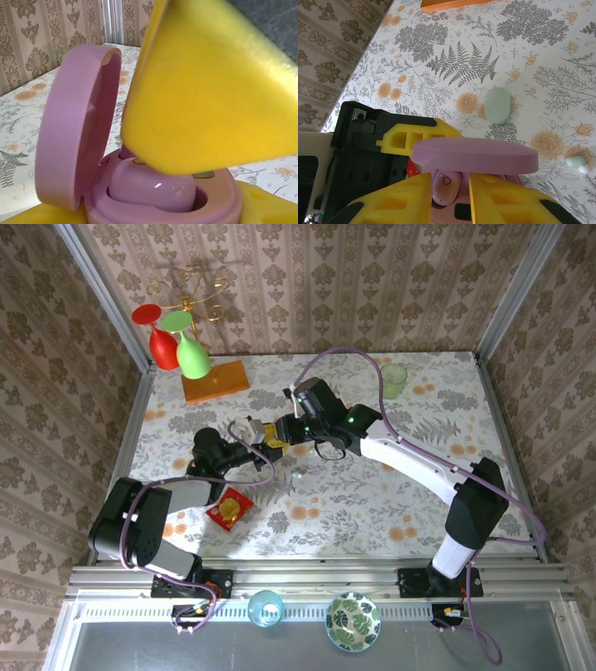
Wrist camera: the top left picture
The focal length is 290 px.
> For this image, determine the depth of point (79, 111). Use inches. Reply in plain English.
Point (79, 111) has a depth from the camera of 2.2 in.
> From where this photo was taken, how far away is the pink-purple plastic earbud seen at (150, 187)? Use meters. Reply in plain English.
In camera coordinates, the pink-purple plastic earbud seen at (150, 187) has a depth of 0.064 m.
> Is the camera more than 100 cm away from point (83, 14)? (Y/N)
N
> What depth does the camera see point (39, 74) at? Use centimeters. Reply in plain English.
In camera coordinates, point (39, 74) has a depth of 67.0 cm.
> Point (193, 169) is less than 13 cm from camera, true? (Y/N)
Y
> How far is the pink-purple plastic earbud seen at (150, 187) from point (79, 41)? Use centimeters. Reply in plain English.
distance from the pink-purple plastic earbud seen at (150, 187) to point (79, 41) is roughly 75.8 cm
